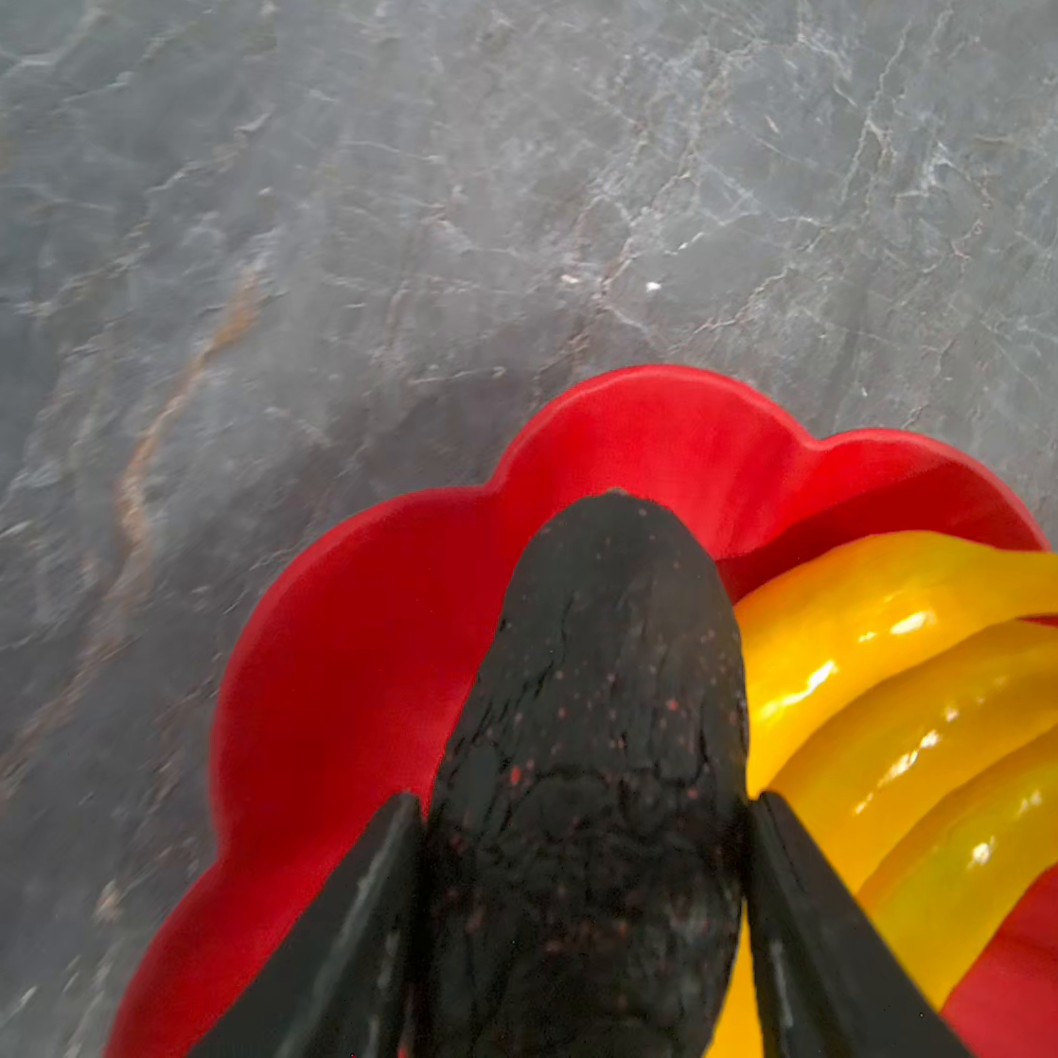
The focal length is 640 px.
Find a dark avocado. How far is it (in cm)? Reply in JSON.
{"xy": [582, 858], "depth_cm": 6.8}
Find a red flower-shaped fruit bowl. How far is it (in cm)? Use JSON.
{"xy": [368, 634], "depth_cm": 15.3}
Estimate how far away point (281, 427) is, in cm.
19.5
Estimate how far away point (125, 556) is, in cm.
18.0
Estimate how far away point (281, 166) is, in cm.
21.2
